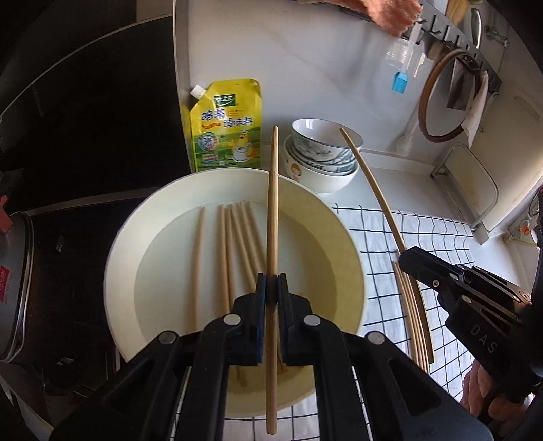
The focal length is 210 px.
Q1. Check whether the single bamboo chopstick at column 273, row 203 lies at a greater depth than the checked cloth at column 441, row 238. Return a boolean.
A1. false

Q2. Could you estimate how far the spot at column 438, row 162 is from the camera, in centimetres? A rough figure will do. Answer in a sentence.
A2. The spot at column 438, row 162 appears at a camera distance of 46 cm.

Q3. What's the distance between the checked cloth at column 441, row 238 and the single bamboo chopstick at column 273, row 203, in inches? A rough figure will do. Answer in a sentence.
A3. The estimated distance from the single bamboo chopstick at column 273, row 203 to the checked cloth at column 441, row 238 is 17 in.

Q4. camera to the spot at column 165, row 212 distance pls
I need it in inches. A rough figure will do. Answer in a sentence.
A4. The distance between the lens and the spot at column 165, row 212 is 10 in.

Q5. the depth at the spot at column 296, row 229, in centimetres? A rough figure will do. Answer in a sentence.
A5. Along the camera's viewing axis, the spot at column 296, row 229 is 30 cm out.

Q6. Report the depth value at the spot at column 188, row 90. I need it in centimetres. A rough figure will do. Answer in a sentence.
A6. The spot at column 188, row 90 sits 26 cm from the camera.

